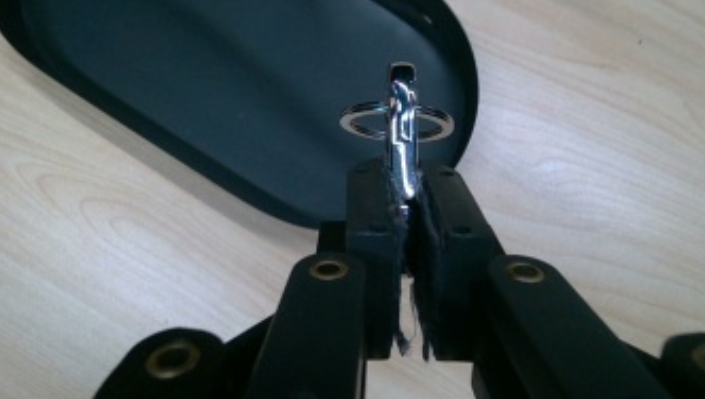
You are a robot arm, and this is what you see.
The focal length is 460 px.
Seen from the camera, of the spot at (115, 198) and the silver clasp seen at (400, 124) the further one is the spot at (115, 198).
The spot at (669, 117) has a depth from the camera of 27 cm.
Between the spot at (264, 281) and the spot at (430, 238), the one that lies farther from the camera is the spot at (264, 281).
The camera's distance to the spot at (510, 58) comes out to 27 cm.
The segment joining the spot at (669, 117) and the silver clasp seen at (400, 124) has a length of 25 cm.
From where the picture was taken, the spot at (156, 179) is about 27 cm away.
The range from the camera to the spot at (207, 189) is 27 cm.
